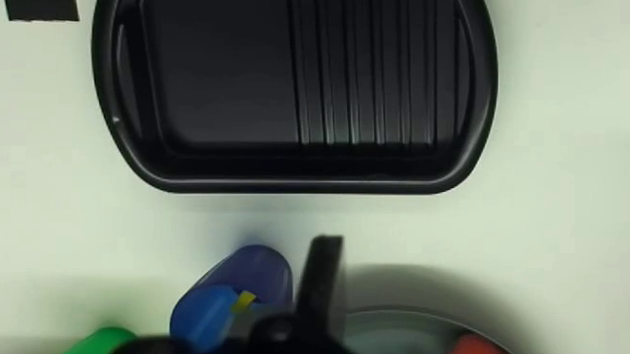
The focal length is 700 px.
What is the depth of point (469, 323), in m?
0.524
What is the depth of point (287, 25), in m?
0.455
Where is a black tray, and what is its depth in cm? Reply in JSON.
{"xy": [296, 70], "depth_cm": 46.6}
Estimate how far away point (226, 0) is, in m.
0.453
